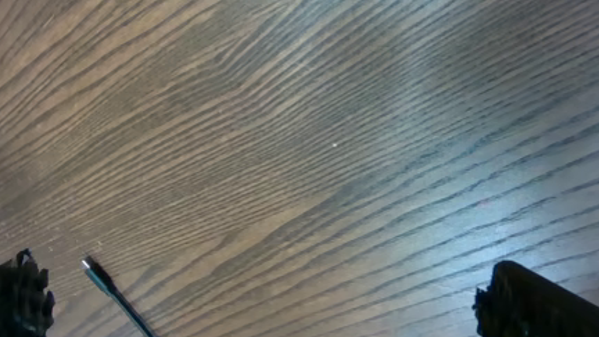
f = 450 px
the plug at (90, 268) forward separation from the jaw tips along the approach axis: 17.8 centimeters.
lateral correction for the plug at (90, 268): Left.
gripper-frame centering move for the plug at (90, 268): 13.3 centimeters left / 16.4 centimeters down.
